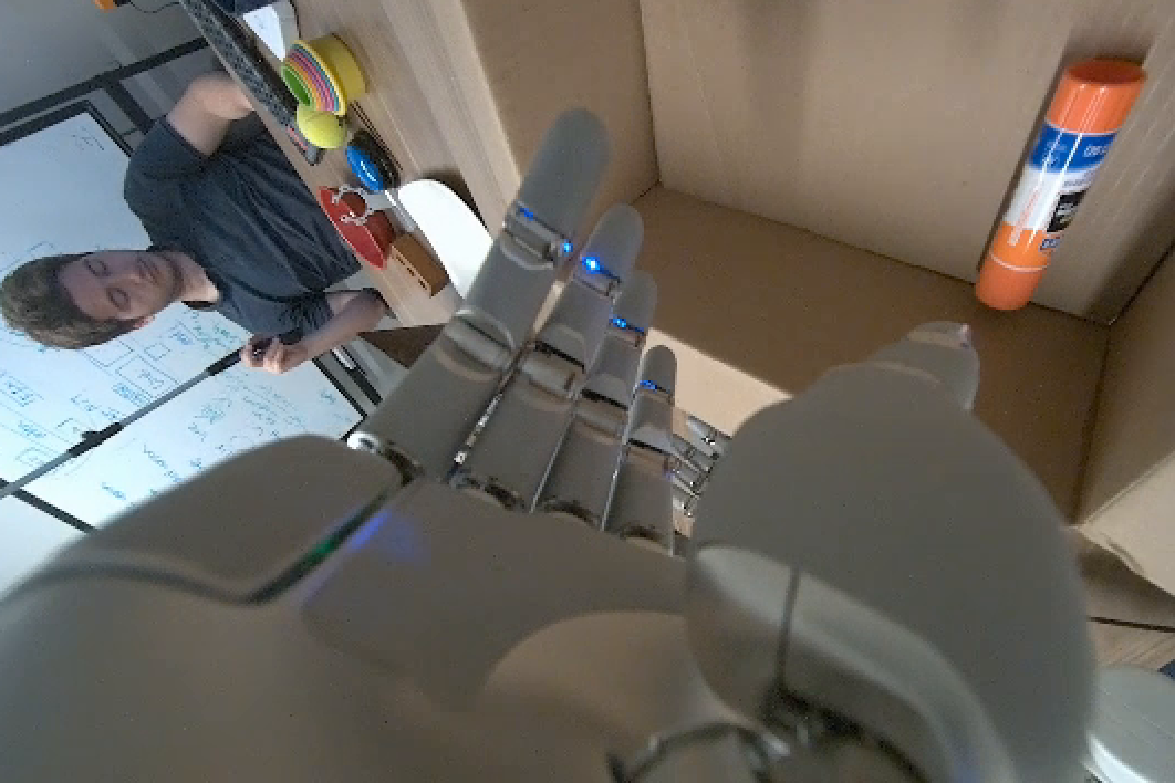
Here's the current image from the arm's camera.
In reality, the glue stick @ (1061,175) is 0.029 m wide.
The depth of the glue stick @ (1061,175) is 0.216 m.
